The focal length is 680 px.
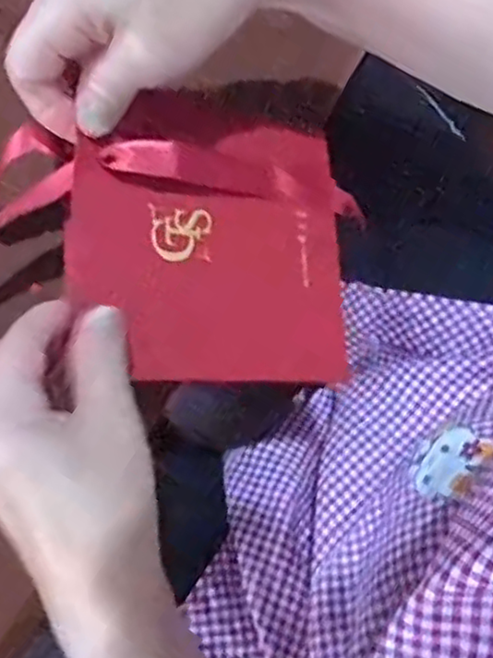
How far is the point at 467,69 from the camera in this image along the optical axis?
0.31m

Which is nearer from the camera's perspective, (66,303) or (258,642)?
(66,303)

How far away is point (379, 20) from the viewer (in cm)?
29.3

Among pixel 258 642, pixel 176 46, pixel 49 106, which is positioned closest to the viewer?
pixel 176 46

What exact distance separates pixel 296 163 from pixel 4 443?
0.670 feet

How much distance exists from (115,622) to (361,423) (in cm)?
22.9

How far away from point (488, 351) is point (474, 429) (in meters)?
0.07

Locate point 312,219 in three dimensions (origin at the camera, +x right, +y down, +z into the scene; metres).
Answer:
(0.035, -0.058, 0.361)

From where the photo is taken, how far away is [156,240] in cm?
32.5

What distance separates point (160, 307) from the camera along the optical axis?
322mm

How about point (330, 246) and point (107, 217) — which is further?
point (330, 246)

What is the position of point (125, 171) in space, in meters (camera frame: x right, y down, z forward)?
(-0.056, -0.073, 0.315)

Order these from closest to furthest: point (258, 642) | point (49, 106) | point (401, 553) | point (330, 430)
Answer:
point (49, 106)
point (401, 553)
point (258, 642)
point (330, 430)

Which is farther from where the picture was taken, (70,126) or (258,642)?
(258,642)

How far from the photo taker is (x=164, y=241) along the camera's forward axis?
0.33 meters

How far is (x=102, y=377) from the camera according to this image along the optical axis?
0.28 metres

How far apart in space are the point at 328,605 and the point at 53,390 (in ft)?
0.67

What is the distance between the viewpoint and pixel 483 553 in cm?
22.7

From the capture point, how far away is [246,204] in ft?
1.13

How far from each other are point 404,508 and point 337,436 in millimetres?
79

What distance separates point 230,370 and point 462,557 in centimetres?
13.9

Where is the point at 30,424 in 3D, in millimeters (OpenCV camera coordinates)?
(-83, 37, 264)

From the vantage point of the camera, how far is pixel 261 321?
340 mm
